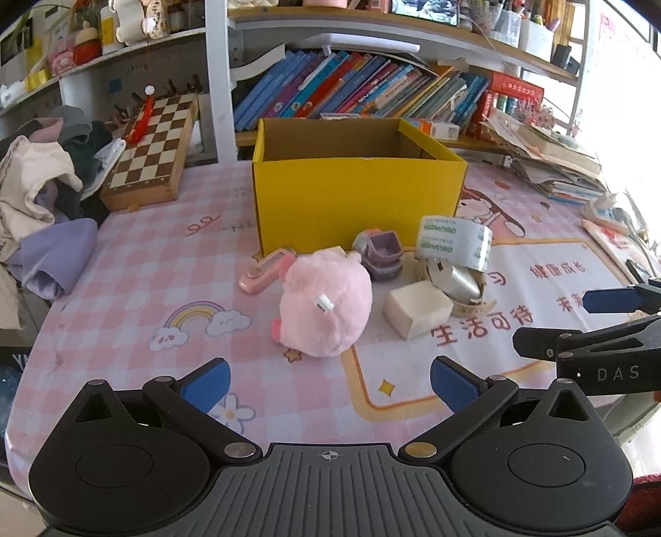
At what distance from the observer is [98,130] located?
1.511ft

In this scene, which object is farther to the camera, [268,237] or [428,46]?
[428,46]

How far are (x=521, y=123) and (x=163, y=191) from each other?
0.873 metres

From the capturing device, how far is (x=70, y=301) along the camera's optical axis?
11.32 inches

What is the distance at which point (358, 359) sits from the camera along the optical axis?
0.259 m

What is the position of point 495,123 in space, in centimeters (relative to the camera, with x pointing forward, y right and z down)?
(61.8, 41.2, -40.7)

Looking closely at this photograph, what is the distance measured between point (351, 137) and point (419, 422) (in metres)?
0.433

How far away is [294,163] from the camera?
0.282 m

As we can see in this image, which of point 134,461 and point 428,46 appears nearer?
point 134,461

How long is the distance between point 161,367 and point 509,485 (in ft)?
0.900

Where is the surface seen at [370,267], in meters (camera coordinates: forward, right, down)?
(0.321, 0.041, -0.018)

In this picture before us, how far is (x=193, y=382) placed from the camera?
103 mm

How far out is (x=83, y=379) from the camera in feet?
0.714

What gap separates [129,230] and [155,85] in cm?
57.3

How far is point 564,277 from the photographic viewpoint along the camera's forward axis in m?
0.355

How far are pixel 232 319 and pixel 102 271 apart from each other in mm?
221

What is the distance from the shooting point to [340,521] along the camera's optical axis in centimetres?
4.1

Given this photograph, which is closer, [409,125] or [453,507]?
[453,507]

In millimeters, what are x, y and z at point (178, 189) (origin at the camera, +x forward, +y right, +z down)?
(497, -280, -176)

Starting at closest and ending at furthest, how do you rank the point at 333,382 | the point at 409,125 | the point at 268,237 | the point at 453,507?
the point at 453,507, the point at 333,382, the point at 268,237, the point at 409,125

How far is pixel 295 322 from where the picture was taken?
230 millimetres

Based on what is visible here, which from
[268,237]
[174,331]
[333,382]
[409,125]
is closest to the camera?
[333,382]

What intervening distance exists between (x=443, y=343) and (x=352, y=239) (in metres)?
0.159
